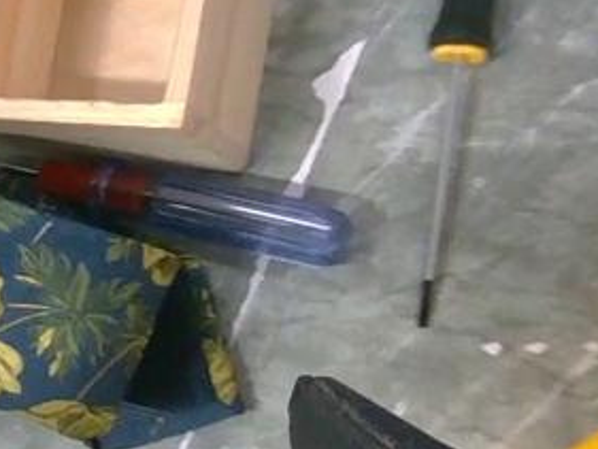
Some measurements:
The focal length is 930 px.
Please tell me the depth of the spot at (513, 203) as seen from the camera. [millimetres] 276 mm.
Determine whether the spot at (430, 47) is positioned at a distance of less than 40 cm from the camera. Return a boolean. true
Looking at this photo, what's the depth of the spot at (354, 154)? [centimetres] Depth: 28.9 cm.
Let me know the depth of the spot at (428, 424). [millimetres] About 270 mm.
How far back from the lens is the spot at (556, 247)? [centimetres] Roughly 27.1 cm from the viewpoint.
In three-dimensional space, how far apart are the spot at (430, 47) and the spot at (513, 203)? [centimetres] Close to 4.9 cm.
